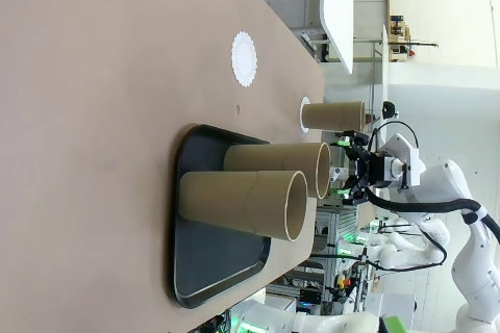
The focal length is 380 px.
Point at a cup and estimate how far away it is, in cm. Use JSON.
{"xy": [264, 203], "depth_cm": 42.7}
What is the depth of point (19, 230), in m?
0.267
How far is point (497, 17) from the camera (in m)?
3.347
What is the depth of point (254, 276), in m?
0.764
